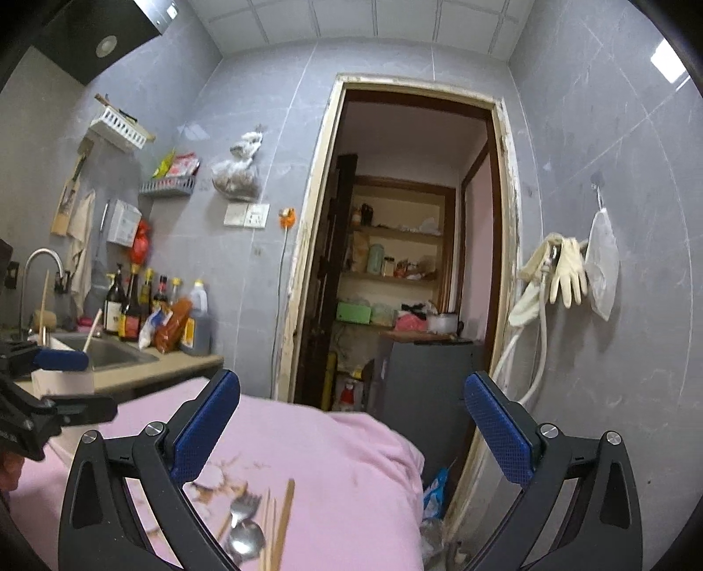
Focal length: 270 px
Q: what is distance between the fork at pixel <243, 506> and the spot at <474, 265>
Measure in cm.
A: 173.7
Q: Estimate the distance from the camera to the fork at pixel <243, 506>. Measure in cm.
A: 21.0
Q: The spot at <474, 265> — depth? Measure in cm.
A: 161.6
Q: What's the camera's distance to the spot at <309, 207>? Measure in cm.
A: 88.2
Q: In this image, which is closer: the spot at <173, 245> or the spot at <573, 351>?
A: spot at <573, 351>
